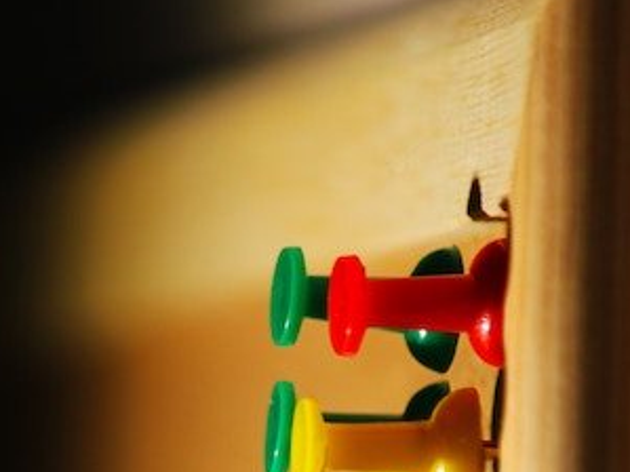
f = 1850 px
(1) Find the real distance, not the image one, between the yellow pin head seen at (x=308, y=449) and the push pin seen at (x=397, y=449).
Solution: 0.6 cm
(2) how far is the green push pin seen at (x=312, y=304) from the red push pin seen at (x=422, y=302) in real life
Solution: 1.0 cm
